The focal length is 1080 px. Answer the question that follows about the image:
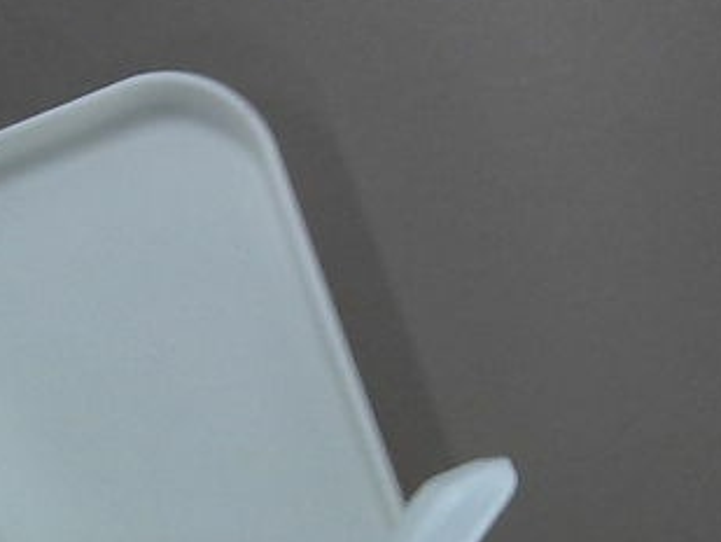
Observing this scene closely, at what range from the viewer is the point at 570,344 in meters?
0.302

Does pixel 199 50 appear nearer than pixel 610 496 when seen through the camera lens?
No

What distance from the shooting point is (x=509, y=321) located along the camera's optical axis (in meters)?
0.304

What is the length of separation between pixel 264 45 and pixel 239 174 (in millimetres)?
38

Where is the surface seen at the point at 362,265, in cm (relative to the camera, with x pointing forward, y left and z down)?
(30.9, 0.0, -0.2)

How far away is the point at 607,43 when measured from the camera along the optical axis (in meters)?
0.308

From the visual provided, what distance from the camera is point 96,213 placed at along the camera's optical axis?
0.316 metres

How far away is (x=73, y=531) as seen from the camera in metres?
0.309

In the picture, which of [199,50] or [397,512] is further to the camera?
[199,50]

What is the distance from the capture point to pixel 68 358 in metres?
0.313

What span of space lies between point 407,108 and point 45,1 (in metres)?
0.115

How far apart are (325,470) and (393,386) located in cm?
3.0

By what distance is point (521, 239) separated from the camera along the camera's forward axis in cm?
30.6

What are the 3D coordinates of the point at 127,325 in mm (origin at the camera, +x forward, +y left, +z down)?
(312, 69, 16)

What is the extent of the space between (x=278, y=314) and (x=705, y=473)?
0.121m

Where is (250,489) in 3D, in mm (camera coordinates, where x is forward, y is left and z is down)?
(305, 31, 63)

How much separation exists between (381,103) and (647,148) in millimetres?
72

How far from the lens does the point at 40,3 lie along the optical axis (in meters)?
0.324

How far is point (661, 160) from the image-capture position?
0.999 feet

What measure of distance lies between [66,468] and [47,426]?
14mm
